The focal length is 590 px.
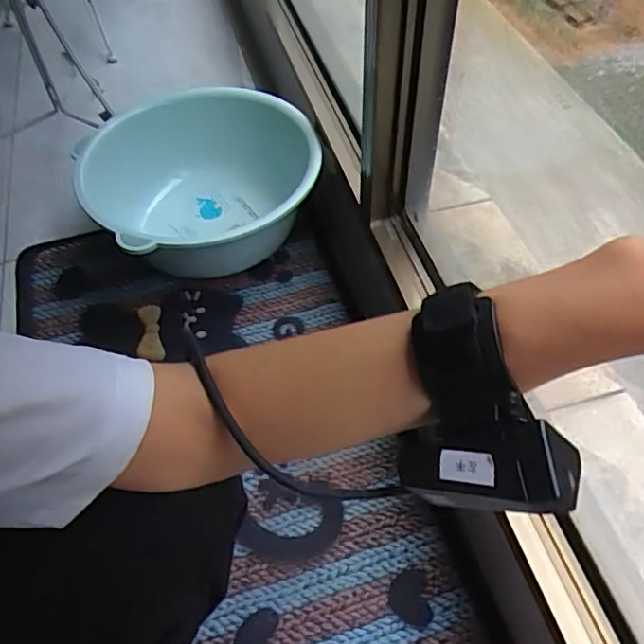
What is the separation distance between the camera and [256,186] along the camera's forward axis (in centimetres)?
98.8

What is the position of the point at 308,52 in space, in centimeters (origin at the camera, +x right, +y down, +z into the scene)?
(-2.4, -47.3, 104.0)

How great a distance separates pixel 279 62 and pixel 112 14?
0.416m

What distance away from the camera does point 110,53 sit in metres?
1.304

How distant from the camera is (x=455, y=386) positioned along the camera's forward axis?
0.827ft

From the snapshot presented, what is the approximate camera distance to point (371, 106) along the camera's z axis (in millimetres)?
905

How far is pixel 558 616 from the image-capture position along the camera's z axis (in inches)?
18.13

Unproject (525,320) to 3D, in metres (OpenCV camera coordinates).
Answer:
(0.080, -0.001, 0.232)

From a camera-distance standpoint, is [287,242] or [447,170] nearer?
[447,170]

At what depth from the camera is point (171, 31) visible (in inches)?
53.22

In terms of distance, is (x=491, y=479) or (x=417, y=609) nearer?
(x=491, y=479)

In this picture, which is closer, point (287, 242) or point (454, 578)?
point (454, 578)

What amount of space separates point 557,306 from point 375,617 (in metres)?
0.495

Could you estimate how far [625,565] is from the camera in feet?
1.566

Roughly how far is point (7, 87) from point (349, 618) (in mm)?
1216

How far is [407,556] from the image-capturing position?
2.122ft

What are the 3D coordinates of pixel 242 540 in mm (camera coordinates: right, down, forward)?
(-88, 243, 660)

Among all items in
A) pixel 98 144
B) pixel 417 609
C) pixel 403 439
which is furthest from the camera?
pixel 98 144

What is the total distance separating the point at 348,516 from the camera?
67.4 cm

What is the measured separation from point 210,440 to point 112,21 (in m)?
1.362

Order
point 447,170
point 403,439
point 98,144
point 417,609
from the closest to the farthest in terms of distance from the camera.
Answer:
1. point 417,609
2. point 403,439
3. point 447,170
4. point 98,144

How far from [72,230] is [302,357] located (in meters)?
0.785
